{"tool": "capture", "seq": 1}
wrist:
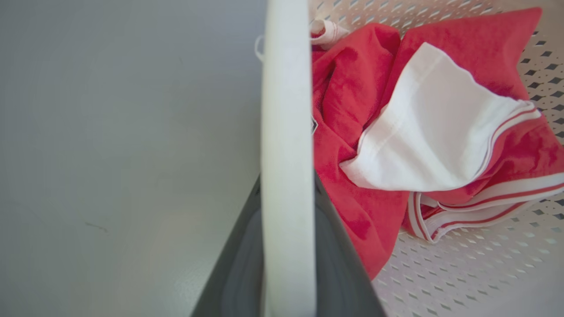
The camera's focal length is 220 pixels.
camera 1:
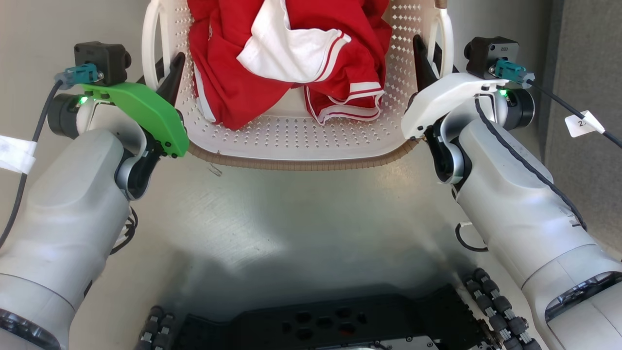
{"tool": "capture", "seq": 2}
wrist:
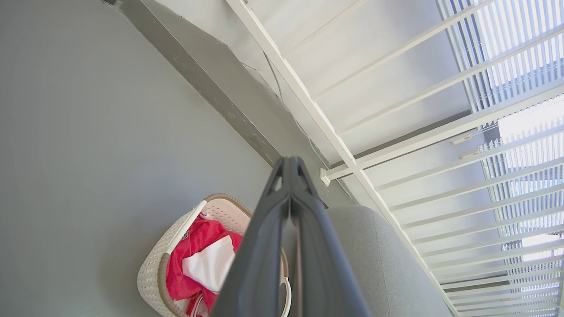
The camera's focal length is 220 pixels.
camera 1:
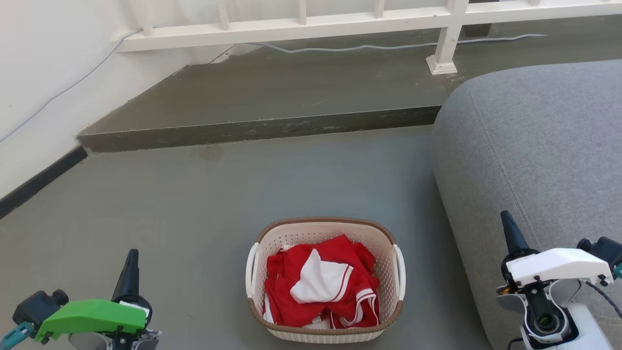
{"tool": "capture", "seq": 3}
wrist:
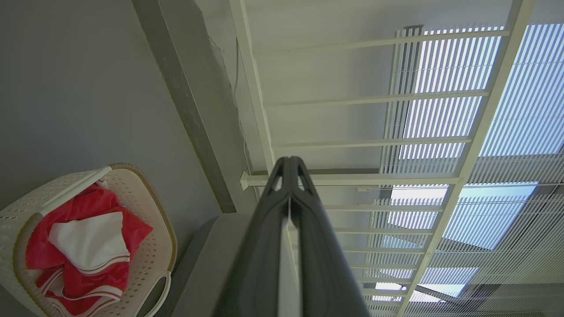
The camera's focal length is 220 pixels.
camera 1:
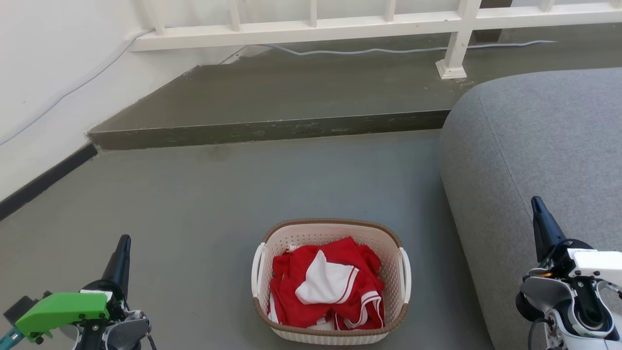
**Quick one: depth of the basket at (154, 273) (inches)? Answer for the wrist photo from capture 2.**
12.2 in

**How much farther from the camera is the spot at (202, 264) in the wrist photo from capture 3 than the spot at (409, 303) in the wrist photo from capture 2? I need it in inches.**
3.7 in

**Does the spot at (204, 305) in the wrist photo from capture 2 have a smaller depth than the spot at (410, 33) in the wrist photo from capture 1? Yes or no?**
no

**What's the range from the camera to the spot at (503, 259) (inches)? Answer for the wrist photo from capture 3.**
51.0 in

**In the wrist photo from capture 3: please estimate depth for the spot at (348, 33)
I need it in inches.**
31.3 in

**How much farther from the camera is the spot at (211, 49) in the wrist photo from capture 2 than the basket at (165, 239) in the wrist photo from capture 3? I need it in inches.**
10.0 in

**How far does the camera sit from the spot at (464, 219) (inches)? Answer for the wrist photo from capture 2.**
44.6 in

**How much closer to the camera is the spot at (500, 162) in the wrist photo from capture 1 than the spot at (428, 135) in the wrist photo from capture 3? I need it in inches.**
28.6 in

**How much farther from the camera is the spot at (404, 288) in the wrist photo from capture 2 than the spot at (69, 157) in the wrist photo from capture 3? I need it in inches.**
5.5 in

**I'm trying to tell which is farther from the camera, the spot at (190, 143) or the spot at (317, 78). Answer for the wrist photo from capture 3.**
the spot at (317, 78)

